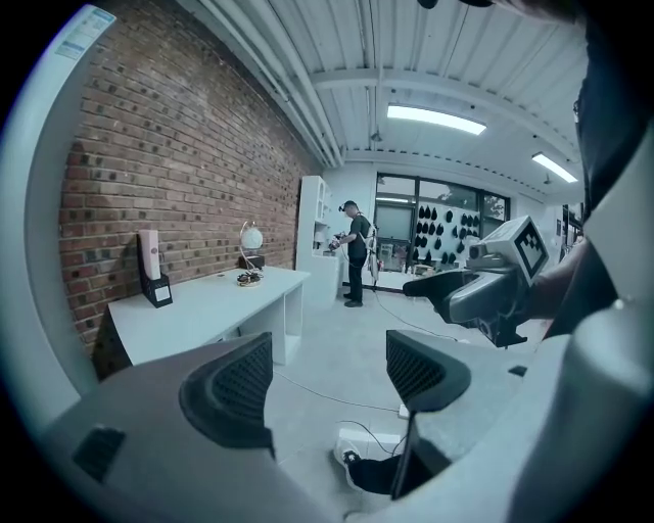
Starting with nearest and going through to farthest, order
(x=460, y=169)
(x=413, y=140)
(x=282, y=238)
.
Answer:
(x=282, y=238), (x=413, y=140), (x=460, y=169)

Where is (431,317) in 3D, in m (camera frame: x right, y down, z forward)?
(1.611, 0.898, 2.080)

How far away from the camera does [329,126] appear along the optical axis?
163.3 centimetres

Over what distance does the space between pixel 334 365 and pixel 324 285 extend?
3.848 ft

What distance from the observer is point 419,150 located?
2.356 metres

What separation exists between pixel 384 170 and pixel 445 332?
3.193 metres

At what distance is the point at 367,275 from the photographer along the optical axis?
3215 millimetres

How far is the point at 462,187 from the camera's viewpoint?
8.876ft

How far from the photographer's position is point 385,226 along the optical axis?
3.185 metres

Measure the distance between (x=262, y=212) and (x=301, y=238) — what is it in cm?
78.1

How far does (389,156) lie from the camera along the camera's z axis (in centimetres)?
261.3

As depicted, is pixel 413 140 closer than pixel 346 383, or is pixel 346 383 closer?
pixel 346 383

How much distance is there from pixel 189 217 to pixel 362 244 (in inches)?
77.73

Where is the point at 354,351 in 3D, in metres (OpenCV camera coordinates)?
(0.240, 0.886, 1.346)

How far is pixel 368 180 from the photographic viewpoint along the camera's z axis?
9.527 feet

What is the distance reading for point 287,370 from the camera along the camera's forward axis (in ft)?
3.467

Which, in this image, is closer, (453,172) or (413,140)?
(413,140)

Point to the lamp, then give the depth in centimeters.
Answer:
(250,246), 87.9 centimeters
